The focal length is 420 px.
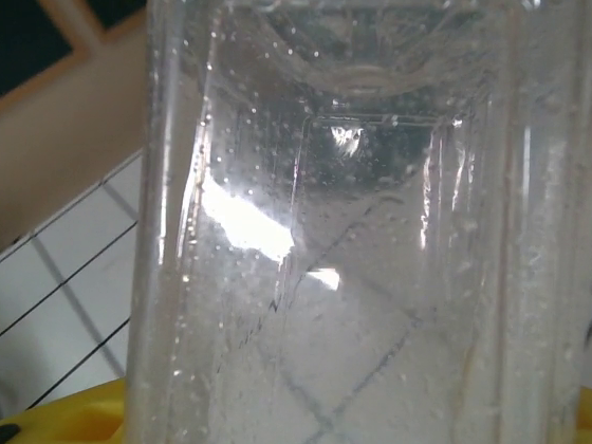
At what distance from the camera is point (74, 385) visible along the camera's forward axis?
1.208 feet

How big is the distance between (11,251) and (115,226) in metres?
0.136

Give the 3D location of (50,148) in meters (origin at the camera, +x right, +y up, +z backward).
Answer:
(-0.318, 0.095, -0.548)

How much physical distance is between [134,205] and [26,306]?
14.9 cm

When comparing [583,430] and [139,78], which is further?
[139,78]

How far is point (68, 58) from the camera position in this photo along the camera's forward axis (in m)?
0.514

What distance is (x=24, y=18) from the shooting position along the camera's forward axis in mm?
468

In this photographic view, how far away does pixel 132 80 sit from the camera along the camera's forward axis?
0.578 meters

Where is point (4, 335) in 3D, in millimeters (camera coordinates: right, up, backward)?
(-291, -114, -422)

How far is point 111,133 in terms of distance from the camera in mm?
592

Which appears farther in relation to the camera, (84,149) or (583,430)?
(84,149)

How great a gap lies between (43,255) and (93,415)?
0.477m

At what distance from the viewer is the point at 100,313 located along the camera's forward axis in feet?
1.337

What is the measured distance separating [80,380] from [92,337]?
3.9 cm

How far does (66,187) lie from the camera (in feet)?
1.919

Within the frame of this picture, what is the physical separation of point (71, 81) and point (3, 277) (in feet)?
0.814

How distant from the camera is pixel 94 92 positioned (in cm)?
55.2

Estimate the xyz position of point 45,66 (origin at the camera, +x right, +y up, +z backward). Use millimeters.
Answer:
(-296, 185, -502)

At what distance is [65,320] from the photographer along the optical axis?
414mm

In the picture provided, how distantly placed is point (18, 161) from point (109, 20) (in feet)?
0.687
